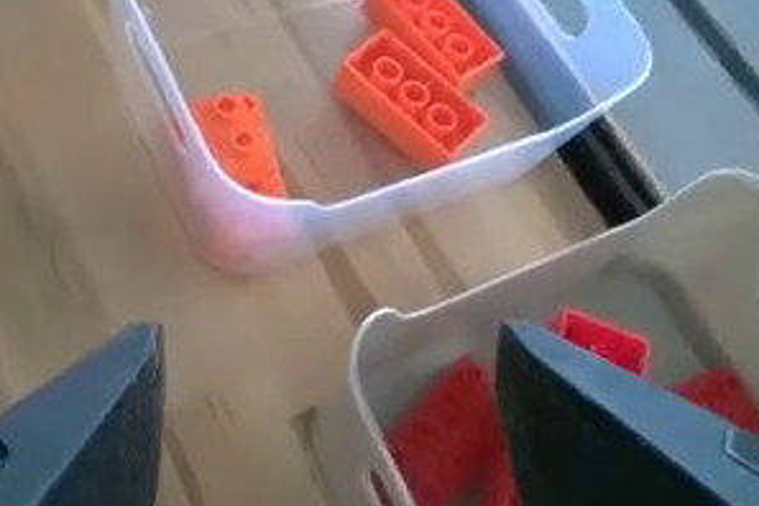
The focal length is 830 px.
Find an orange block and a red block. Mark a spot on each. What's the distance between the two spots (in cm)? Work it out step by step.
Orange block: pixel (394, 93), depth ≈ 38.0 cm
Red block: pixel (445, 433), depth ≈ 30.8 cm
Gap in the image plane ≈ 13.7 cm
Depth gap = 38.0 − 30.8 = 7.2 cm
Distance = √(gap in the image plane² + depth gap²) = √(13.7² + 7.2²) = 15.5 cm
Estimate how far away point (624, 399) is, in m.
0.081
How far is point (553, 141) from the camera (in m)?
0.354
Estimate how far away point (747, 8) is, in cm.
188.3
